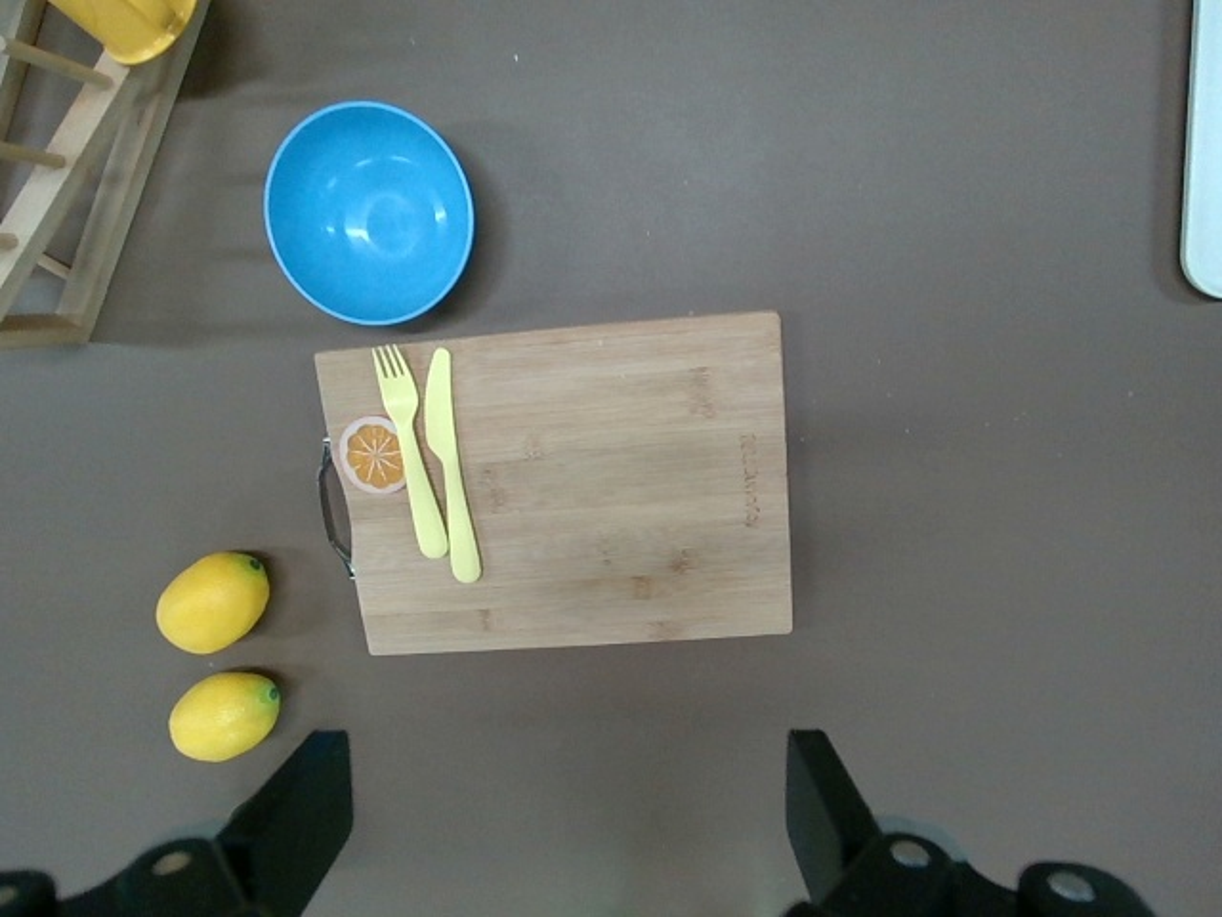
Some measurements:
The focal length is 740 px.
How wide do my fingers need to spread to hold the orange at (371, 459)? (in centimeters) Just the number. 4.7
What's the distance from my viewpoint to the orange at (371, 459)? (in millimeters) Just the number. 542
